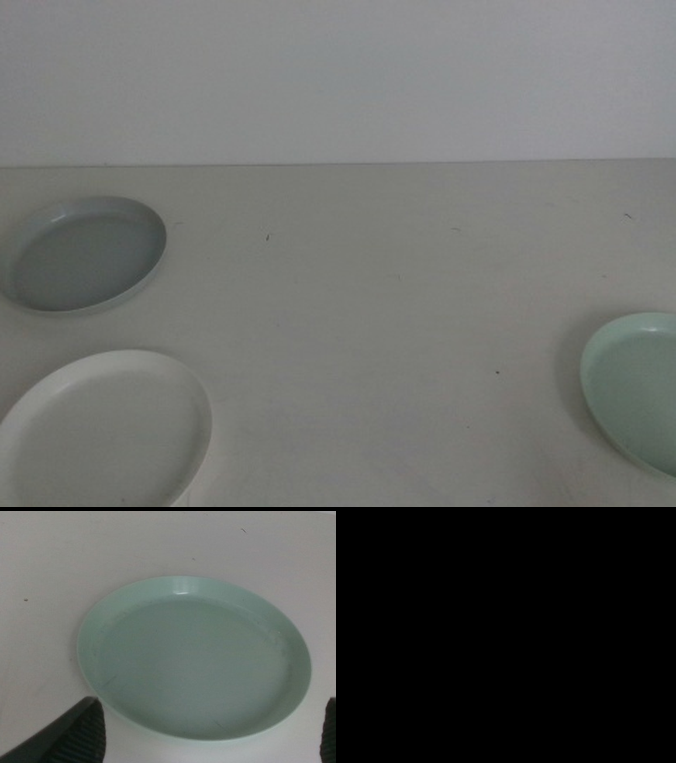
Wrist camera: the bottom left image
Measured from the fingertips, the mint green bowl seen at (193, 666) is 7 in away.
